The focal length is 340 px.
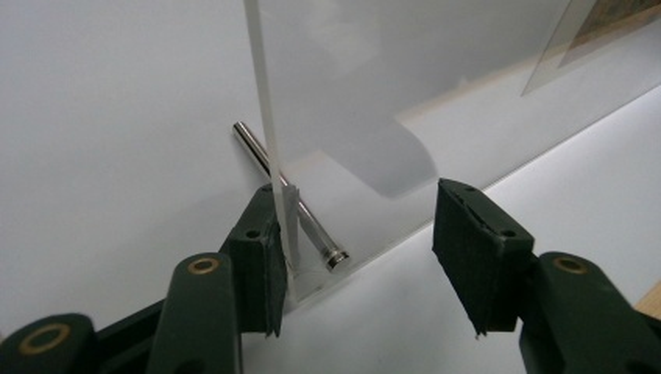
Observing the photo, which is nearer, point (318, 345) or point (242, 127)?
point (318, 345)

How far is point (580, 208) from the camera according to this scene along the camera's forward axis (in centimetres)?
14.5

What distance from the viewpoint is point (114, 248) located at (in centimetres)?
10.6

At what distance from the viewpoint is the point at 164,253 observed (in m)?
0.11

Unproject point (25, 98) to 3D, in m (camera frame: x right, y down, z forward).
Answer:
(-0.115, -0.033, 0.126)

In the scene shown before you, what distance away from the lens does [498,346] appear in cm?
10.9

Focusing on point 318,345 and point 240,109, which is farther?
point 240,109

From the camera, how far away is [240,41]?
0.16 meters

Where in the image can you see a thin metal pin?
(314, 229)

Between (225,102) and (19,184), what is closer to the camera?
(19,184)

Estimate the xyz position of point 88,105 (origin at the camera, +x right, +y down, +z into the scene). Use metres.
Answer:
(-0.093, -0.032, 0.129)

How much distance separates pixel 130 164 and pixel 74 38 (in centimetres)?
7.2

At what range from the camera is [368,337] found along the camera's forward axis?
0.11 meters

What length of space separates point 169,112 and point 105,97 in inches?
1.00

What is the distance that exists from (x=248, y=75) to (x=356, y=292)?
0.336 feet

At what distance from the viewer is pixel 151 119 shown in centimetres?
13.1

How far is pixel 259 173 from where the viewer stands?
0.13 m

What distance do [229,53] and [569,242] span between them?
6.52 inches
